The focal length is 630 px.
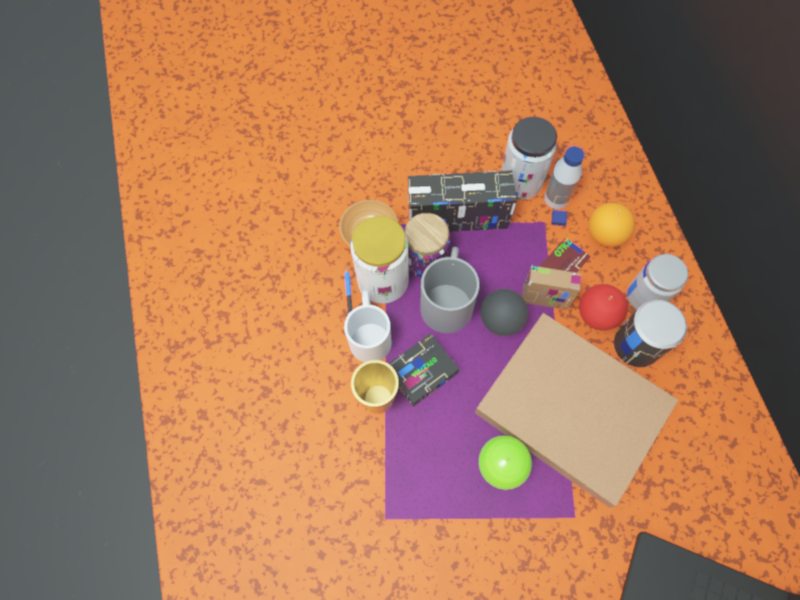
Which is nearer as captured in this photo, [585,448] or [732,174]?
[585,448]

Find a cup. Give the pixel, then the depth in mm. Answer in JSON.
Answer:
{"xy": [375, 385], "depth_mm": 972}

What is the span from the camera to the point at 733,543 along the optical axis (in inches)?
34.98

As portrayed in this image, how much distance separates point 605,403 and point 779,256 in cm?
44.9

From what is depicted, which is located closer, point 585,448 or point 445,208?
point 585,448

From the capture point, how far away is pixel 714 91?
1150 millimetres

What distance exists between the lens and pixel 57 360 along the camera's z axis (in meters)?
1.700

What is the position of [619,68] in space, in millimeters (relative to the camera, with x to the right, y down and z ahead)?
(512, -540, 1465)

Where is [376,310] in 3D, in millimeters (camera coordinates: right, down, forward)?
(-35, 16, 947)

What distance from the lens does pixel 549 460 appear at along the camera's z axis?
904mm

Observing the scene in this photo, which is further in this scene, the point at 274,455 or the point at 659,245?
the point at 659,245

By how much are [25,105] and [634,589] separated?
2.169 meters

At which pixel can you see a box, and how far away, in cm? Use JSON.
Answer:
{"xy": [423, 369], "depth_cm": 95.9}

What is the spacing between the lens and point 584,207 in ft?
3.582

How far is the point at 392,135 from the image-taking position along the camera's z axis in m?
1.154

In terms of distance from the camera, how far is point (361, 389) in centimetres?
93.5

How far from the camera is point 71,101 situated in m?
2.021

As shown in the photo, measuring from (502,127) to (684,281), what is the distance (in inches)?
17.16

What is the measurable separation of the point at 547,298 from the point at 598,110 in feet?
1.357
